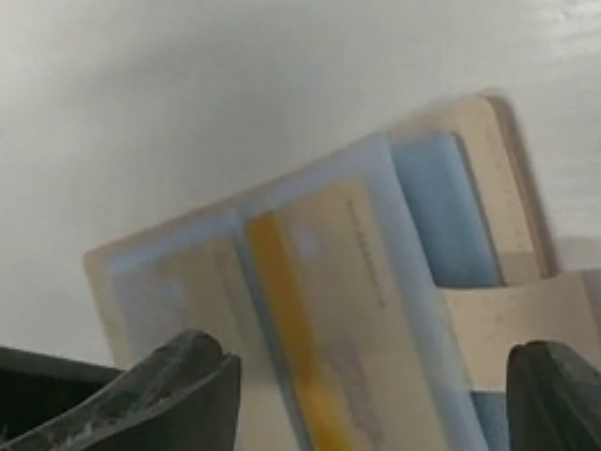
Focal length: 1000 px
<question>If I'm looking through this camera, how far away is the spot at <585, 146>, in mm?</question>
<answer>198 mm</answer>
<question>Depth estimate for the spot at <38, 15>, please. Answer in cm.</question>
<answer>32.1 cm</answer>
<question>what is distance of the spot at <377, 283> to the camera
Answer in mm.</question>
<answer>242 mm</answer>
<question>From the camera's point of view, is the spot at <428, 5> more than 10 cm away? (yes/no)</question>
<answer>yes</answer>
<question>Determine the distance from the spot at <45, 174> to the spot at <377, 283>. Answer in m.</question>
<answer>0.140 m</answer>
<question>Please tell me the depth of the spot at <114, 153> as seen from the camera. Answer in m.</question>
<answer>0.306 m</answer>
